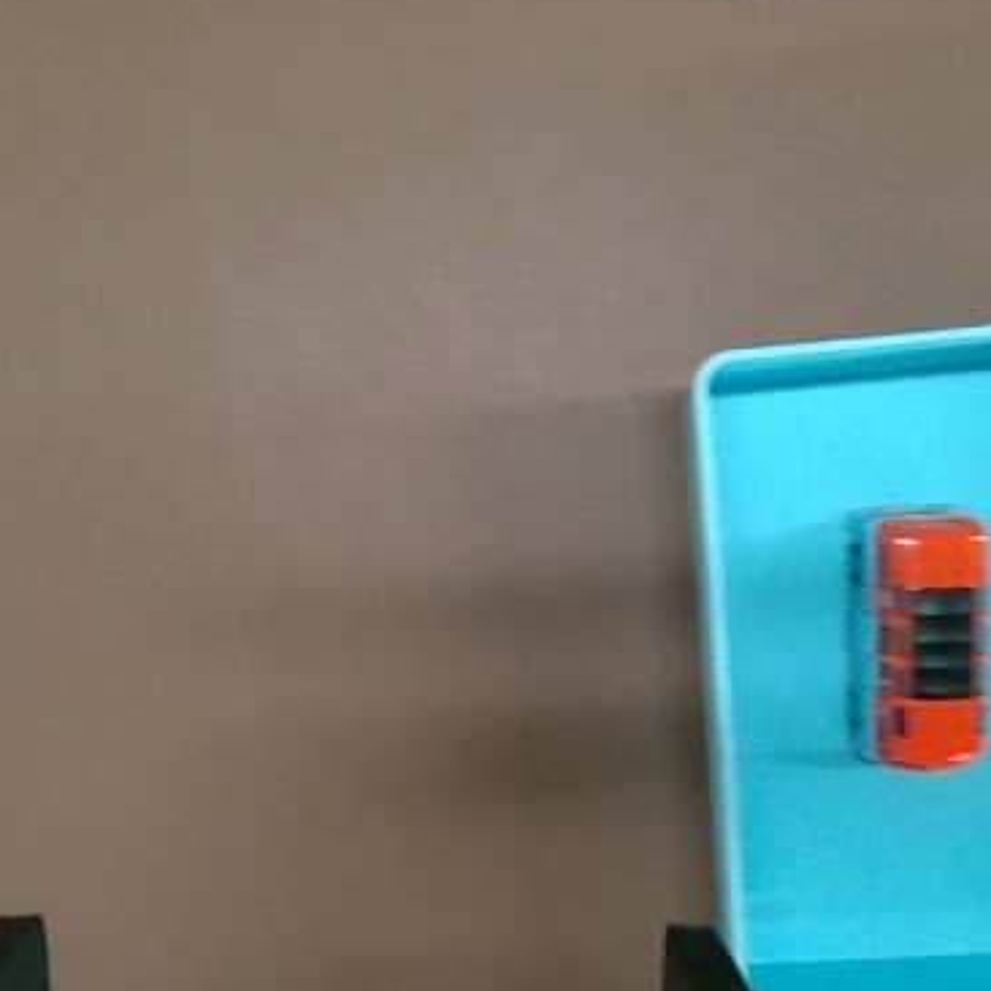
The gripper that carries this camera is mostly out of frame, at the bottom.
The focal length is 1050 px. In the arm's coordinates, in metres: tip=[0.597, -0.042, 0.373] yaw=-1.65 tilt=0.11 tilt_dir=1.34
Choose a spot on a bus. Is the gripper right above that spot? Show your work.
Bus: at (924, 643)
Spot straight below the gripper: (487, 614)
Error right in the image ≈ 0.195 m
Error up in the image ≈ -0.005 m
Image right, in the arm's axes = (cos(yaw), sin(yaw)) = (cos(-1.65), sin(-1.65)) = (-0.079, -0.997)
Image up, in the arm's axes = (-sin(yaw), cos(yaw)) = (0.997, -0.079)
Move = error right × image right + error up × image up = 0.195 × (-0.079, -0.997) + (-0.005) × (0.997, -0.079) = (-0.020, -0.194) m
Target = tip + move = (0.597, -0.042) + (-0.020, -0.194) = (0.577, -0.236) m
Distance to move = √((-0.020)² + (-0.194)²) = 0.195 m
Lined up (within 0.02 m)? 0.195 ≥ 0.02, so no
